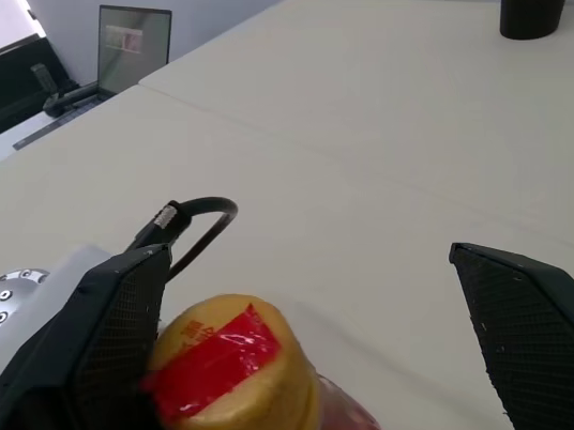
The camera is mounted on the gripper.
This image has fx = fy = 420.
Along the camera's viewing axis, the spot at (233, 424) is 0.072 metres out.
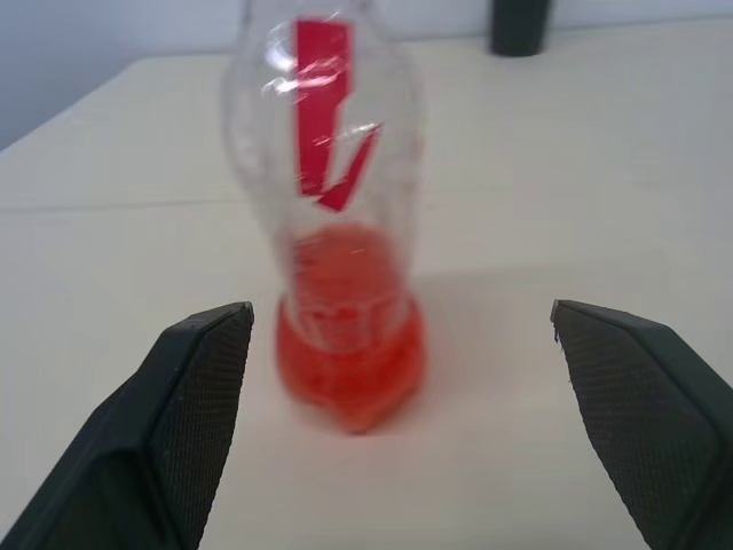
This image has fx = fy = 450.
Along the camera's viewing axis, the spot at (371, 384) is 0.159 metres out.
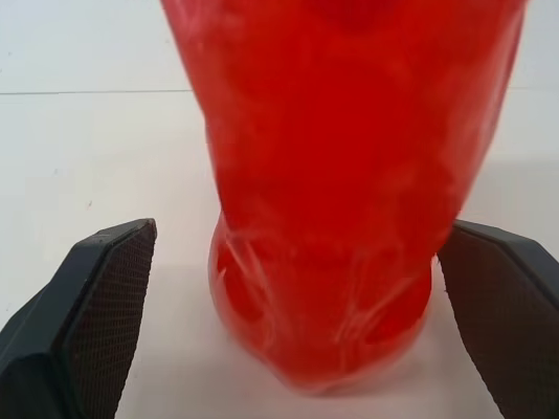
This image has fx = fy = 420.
Along the camera's viewing axis, the spot at (462, 257) is 0.086 metres out.
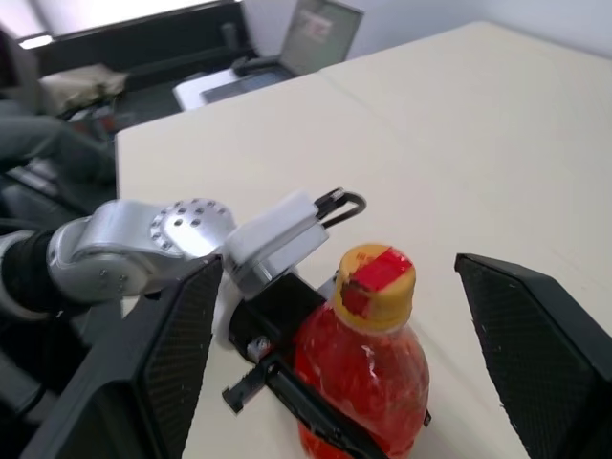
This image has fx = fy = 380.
Along the camera's viewing axis, the spot at (169, 310) is 0.071 metres out.
